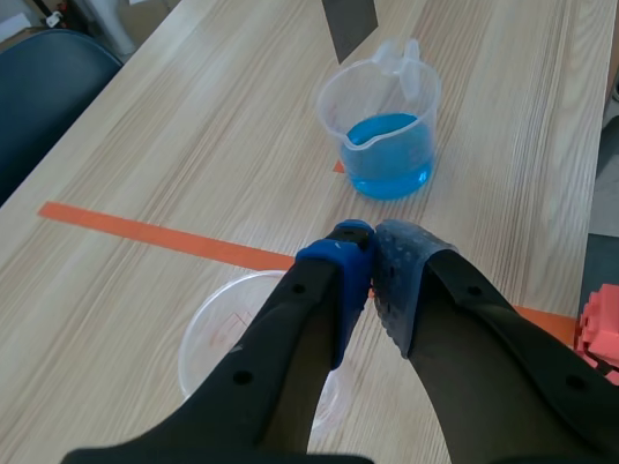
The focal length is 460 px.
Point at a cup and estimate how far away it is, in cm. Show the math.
Position in the image: (378, 105)
Opposite edges: (361, 61), (422, 183)
Size in pixels = √((422 − 361)² + (183 − 61)²) = 136 px
Physical size ≈ 10.9 cm
Depth = focal length × physical size / size in pixels = 460 × 10.9 / 136 = 36.9 cm
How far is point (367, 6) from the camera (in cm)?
26.1
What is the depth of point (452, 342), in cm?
8.1
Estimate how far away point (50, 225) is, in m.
0.483
